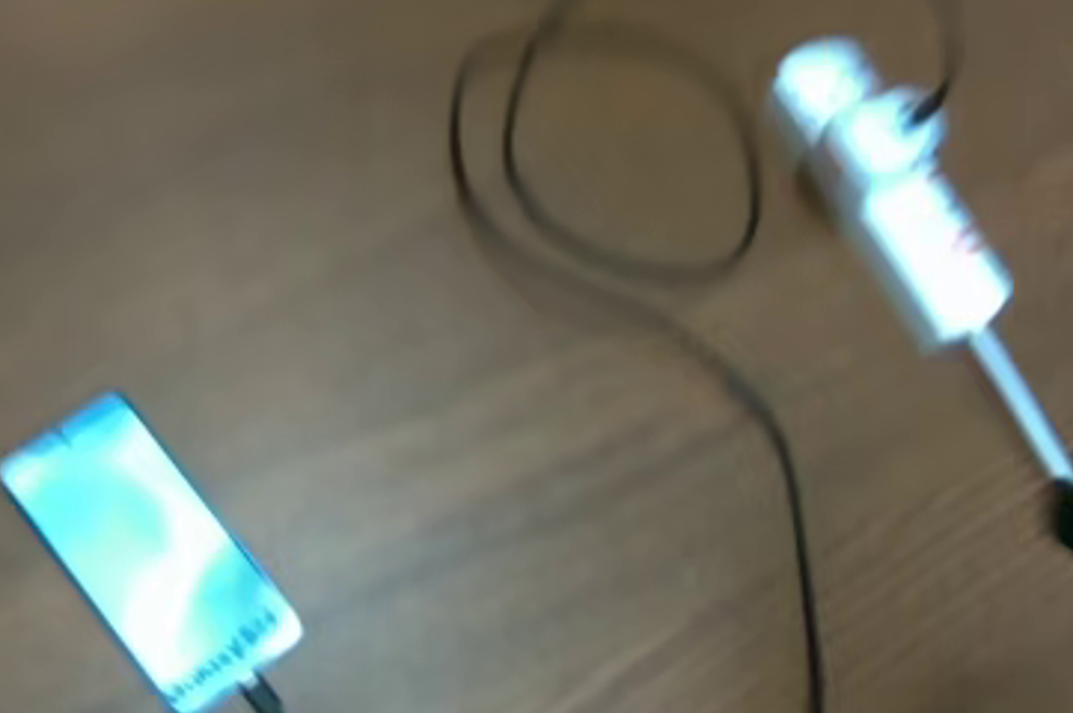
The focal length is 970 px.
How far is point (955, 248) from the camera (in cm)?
60.1
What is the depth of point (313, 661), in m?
0.49
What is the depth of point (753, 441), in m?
0.57
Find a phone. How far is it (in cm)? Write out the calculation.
Location: (188, 601)
Edge pixels: (53, 428), (248, 679)
Size in pixels = √((248 - 53)² + (679 - 428)²) = 318 px
Physical size ≈ 16.2 cm
Depth = focal length · physical size / size in pixels = 970 · 16.2 / 318 = 49.4 cm
